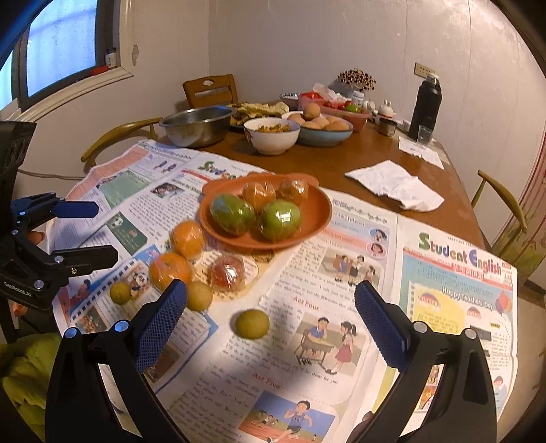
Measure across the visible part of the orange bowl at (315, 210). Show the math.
Actual size: about 15.6 cm
Edges: (198, 211), (332, 211)
Size in the image = 332 - 198 = 134 px
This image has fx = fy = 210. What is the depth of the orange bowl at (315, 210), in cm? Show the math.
Distance = focal length * actual size / size in the image = 210 * 15.6 / 134 = 24.4 cm
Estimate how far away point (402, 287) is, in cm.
19.0
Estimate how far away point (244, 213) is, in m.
0.211
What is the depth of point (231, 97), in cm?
119.5
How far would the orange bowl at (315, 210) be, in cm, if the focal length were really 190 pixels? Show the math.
Distance = focal length * actual size / size in the image = 190 * 15.6 / 134 = 22.1 cm
